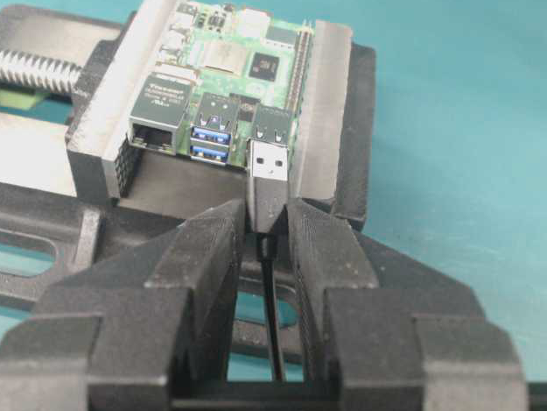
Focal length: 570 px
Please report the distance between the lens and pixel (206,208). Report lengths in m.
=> 0.218 m
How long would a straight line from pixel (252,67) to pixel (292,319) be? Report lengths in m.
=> 0.103 m
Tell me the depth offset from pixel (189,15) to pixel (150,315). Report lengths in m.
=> -0.166 m
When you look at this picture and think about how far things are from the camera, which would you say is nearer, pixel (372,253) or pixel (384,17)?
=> pixel (372,253)
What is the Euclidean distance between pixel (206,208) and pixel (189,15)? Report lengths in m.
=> 0.087 m
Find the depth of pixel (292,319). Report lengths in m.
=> 0.227 m
